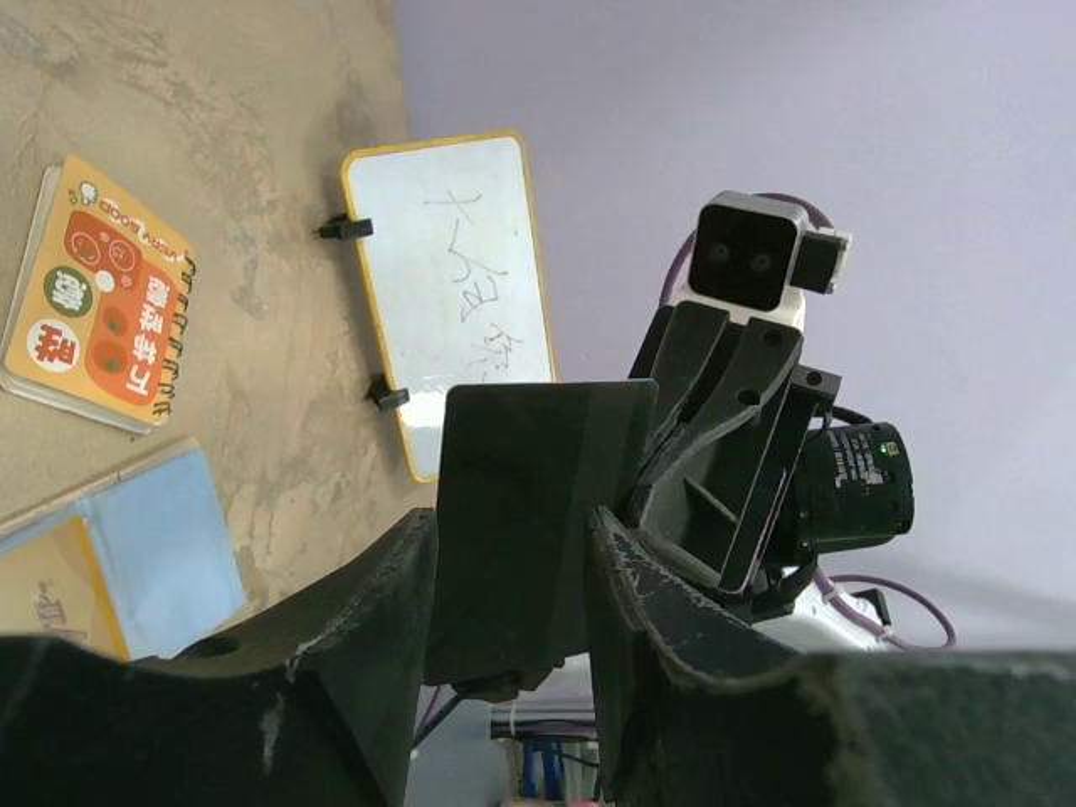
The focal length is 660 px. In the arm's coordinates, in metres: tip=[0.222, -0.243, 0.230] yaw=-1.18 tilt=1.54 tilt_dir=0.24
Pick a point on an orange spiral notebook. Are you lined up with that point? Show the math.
Orange spiral notebook: pixel (91, 348)
Where the gripper would land if it went straight down: (472, 522)
Offset right in the picture ≈ 0.047 m (measured parallel to the ground, though from here the point appears left of the landing spot)
Offset up in the picture ≈ 0.120 m
Picture right, in the arm's axes = (cos(yaw), sin(yaw)) = (cos(-1.18), sin(-1.18)) = (0.381, -0.925)
Picture up, in the arm's axes = (-sin(yaw), cos(yaw)) = (0.925, 0.381)
Move = offset right · picture right + offset up · picture up = 0.047 · (0.381, -0.925) + 0.120 · (0.925, 0.381) = (0.129, 0.002) m
Goal = tip + move = (0.222, -0.243) + (0.129, 0.002) = (0.351, -0.241) m
Distance to move = √(0.129² + 0.002²) = 0.129 m
Lined up (within 0.02 m)? 0.129 ≥ 0.02, so no
